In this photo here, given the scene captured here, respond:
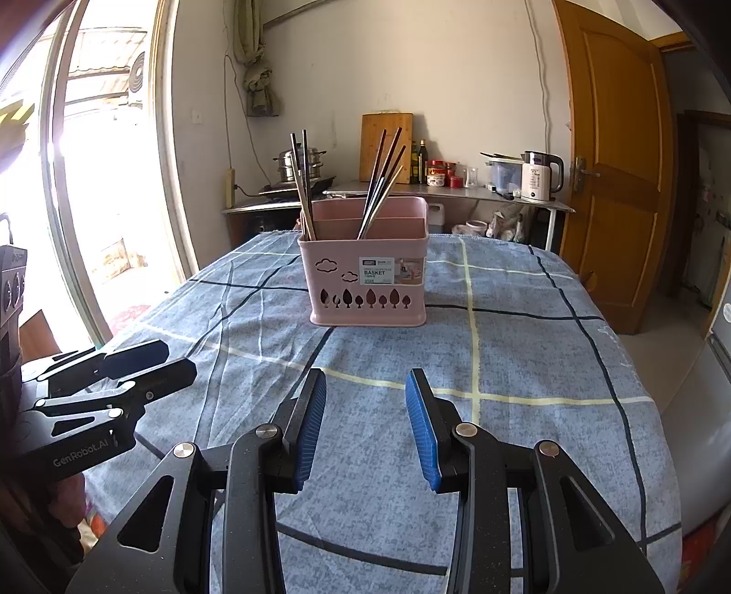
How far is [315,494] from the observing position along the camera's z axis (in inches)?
6.48

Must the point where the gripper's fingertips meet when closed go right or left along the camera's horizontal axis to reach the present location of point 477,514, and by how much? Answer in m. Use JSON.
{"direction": "right", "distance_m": 0.024}

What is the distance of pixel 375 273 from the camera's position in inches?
12.20

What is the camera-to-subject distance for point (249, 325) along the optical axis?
34.2cm

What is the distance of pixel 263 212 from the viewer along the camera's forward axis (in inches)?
59.39

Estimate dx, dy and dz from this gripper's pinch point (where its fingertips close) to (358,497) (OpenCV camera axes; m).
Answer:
(-0.004, 0.095, 0.033)

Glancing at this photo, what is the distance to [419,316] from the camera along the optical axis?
33.8cm

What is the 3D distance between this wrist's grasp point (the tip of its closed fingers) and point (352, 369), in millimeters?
149

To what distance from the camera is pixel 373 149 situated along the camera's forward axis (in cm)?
146.0

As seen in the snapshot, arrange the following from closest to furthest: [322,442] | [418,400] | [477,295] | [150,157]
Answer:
[418,400] → [322,442] → [477,295] → [150,157]

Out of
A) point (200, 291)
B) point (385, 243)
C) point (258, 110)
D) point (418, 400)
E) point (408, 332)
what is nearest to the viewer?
point (418, 400)

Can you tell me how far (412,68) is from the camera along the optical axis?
1174mm

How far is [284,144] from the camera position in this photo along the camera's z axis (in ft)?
5.214

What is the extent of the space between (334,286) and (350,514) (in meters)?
0.240

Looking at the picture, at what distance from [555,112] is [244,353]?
1.875 m

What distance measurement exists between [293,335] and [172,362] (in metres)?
0.193

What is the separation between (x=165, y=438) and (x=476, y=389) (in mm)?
295

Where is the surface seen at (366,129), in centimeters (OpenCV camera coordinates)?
(1.7, -104.3, 142.0)

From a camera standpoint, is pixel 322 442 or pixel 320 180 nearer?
pixel 322 442

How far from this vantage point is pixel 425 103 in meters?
1.278

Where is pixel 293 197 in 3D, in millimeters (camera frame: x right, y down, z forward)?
(-361, -565, 1340)

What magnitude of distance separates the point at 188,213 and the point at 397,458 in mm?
1499

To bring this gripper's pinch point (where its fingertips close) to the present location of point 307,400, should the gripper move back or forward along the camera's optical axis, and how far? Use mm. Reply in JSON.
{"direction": "back", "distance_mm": 33}

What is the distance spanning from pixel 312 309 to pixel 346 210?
0.139 meters

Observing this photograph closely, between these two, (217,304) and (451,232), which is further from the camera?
(451,232)

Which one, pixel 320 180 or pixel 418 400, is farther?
pixel 320 180

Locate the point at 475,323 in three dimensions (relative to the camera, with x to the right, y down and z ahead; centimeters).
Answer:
(13.7, 2.1, 32.6)
